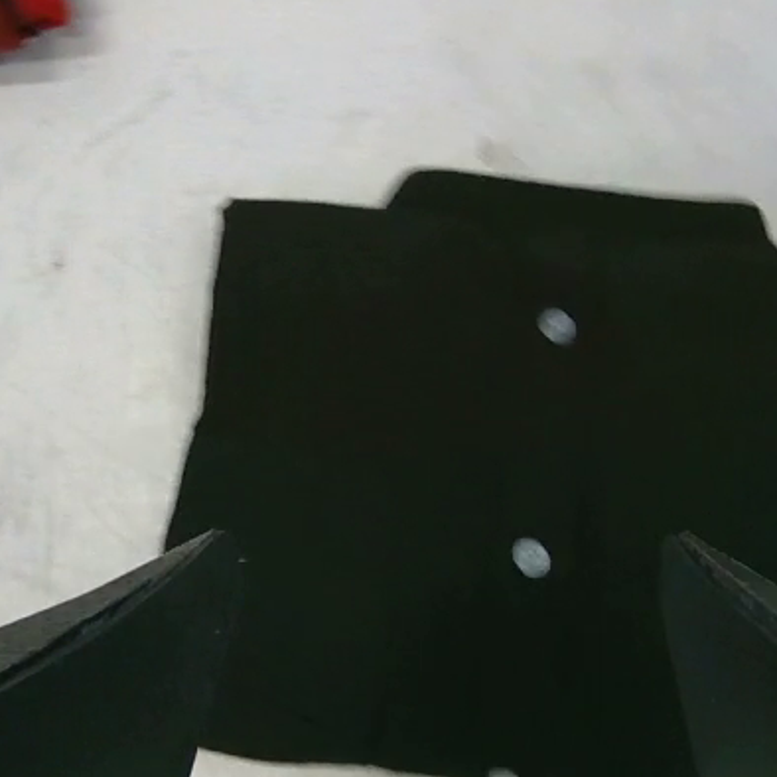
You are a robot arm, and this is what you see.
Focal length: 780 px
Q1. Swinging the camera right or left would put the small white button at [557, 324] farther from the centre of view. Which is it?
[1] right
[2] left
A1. 2

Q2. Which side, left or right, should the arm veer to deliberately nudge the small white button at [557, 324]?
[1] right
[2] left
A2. 1

